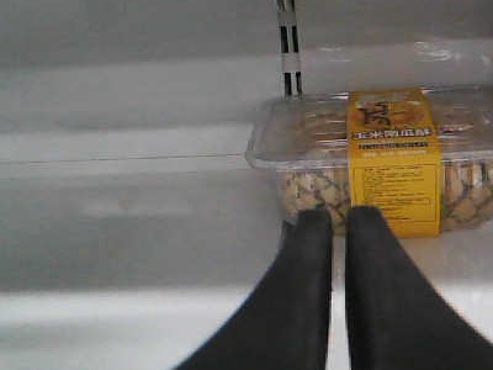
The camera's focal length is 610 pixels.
By how much, and which way, is the yellow label at (393, 146) off to the side of the gripper?
(A) right by 5 cm
(B) left by 5 cm
A
If we only count the gripper's forward direction, how far is the yellow label at (393, 146) from the fingertips?
(A) 56 cm
(B) 34 cm
B
